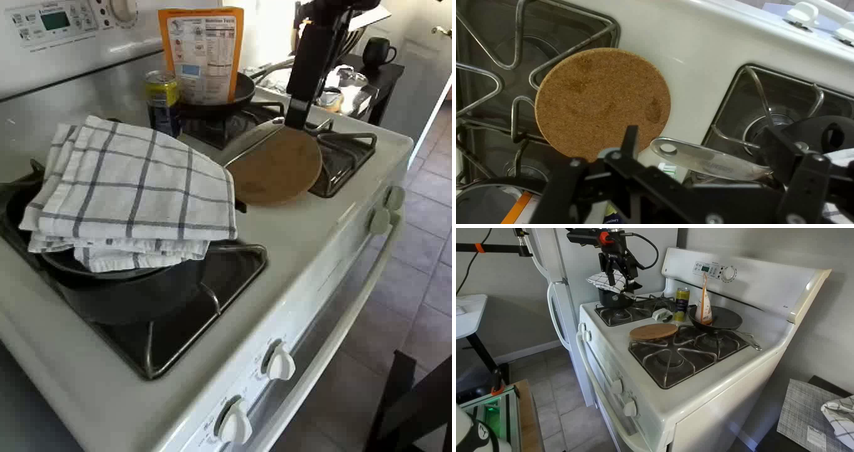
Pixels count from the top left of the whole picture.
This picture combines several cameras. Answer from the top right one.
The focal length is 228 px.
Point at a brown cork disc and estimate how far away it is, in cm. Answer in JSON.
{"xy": [602, 102], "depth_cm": 30.7}
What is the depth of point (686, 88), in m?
0.335
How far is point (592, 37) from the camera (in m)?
0.296
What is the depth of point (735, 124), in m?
0.362
